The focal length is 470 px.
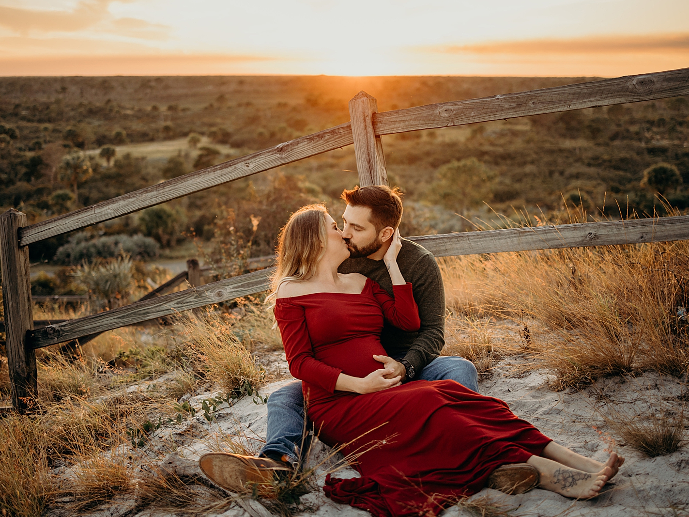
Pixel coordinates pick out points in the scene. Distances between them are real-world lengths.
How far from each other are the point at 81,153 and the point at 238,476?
28.8m

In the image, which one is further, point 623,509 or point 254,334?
point 254,334

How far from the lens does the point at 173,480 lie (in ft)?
8.10

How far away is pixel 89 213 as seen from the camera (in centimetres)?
371

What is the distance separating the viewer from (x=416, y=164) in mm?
34085

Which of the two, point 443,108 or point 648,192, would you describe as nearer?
point 443,108

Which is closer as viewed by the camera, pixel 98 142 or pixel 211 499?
pixel 211 499

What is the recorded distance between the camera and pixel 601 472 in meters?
2.05

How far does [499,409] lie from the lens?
7.71 feet

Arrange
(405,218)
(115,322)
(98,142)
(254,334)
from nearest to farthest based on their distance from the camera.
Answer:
(115,322) < (254,334) < (405,218) < (98,142)

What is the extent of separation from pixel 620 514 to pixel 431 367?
115 cm

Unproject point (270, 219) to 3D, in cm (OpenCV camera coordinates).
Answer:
(-157, -82, 985)

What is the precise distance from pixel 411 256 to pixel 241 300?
252cm

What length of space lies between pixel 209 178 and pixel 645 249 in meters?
3.88

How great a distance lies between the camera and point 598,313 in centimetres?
338

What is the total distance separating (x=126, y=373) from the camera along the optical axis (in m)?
4.65

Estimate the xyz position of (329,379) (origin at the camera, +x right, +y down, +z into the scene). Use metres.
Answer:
(-0.08, 0.65, 2.51)

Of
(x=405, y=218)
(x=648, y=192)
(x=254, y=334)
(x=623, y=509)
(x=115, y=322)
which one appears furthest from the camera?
(x=648, y=192)

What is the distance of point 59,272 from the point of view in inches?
606

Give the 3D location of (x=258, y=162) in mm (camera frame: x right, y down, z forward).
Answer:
(-630, -703, 3415)

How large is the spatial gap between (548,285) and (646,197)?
19.0m

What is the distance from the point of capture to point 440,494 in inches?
83.5

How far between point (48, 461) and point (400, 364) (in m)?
2.56
